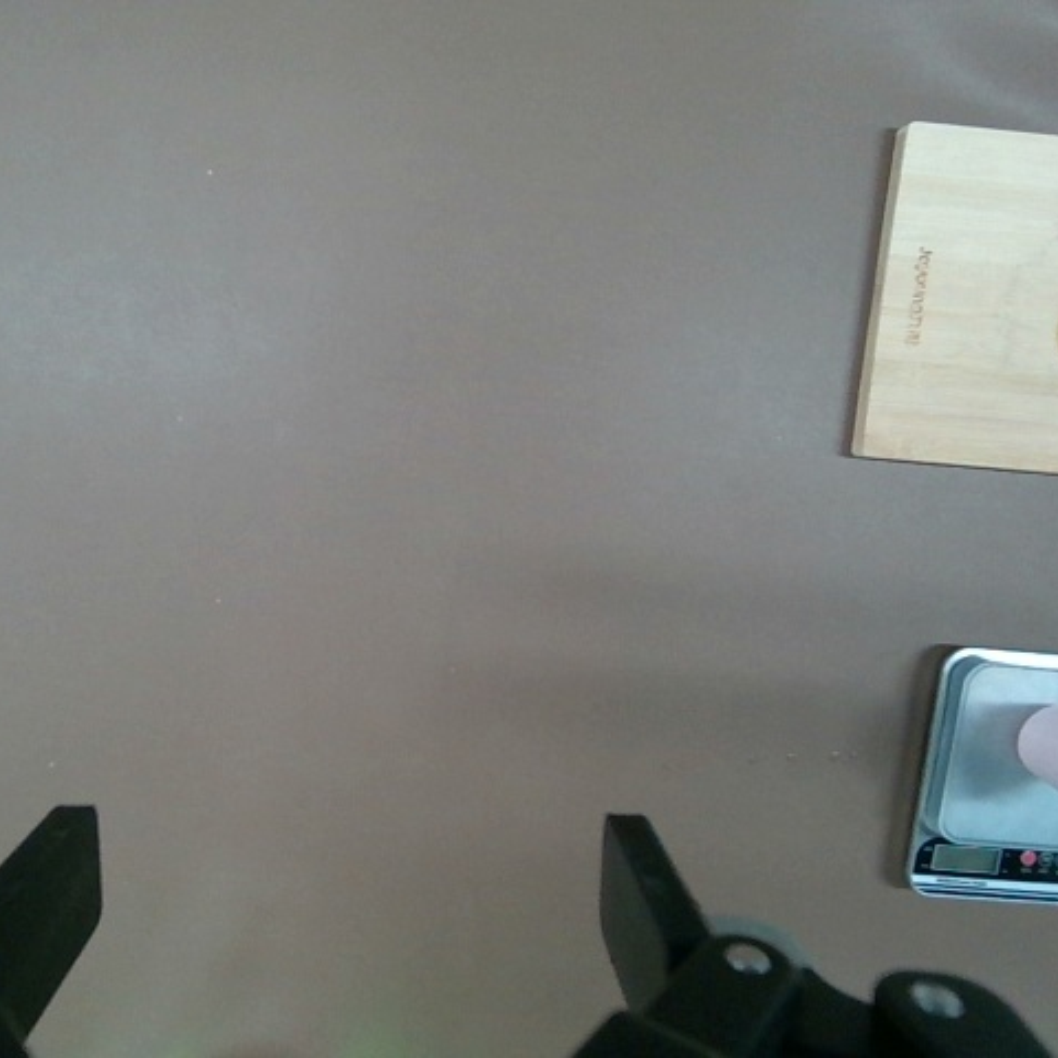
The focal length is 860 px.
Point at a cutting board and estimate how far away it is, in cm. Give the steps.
Pixel: (979, 373)
Edge pixels: (976, 466), (1007, 133)
Apparent size = sqrt((1007 - 976)^2 + (466 - 133)^2) = 334 px
Physical size ≈ 24.2 cm
Depth = focal length * physical size / apparent size = 860 * 24.2 / 334 = 62.3 cm
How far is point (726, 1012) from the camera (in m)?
0.095
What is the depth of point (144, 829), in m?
0.665
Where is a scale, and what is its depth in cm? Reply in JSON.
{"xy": [999, 836], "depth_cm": 65.4}
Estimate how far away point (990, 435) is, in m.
0.641
